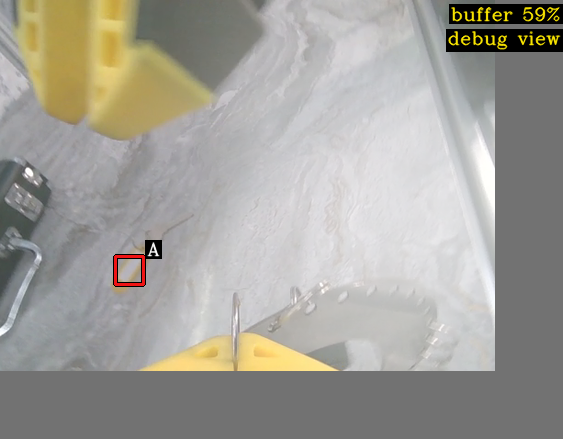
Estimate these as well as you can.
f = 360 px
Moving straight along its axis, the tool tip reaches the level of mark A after 8 inches.
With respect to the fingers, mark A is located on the left.
